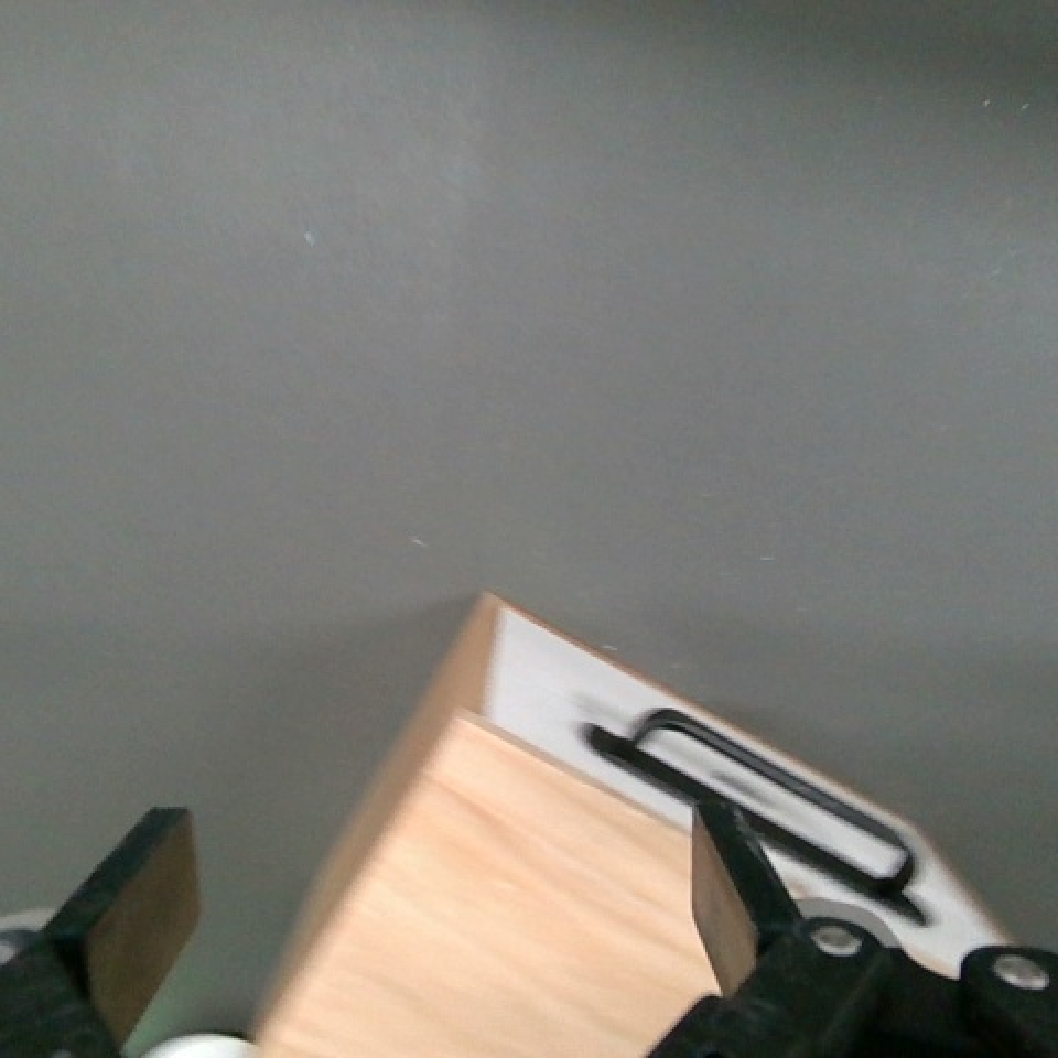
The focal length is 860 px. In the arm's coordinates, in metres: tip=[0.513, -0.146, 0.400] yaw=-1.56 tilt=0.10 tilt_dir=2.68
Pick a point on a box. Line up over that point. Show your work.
Box: pixel (516, 904)
Spot straight below the gripper: (512, 524)
Offset right in the picture: about 0.006 m
Offset up in the picture: about -0.142 m
Picture right, in the arm's axes = (cos(yaw), sin(yaw)) = (cos(-1.56), sin(-1.56)) = (0.011, -1.000)
Picture up, in the arm's axes = (-sin(yaw), cos(yaw)) = (1.000, 0.011)
Move = offset right * picture right + offset up * picture up = 0.006 * (0.011, -1.000) + (-0.142) * (1.000, 0.011) = (-0.142, -0.008) m
Target = tip + move = (0.513, -0.146) + (-0.142, -0.008) = (0.371, -0.154) m
Length of the move = sqrt((-0.142)^2 + (-0.008)^2) = 0.142 m
Lined up to begin with (within 0.02 m)? 0.142 >= 0.02, so no
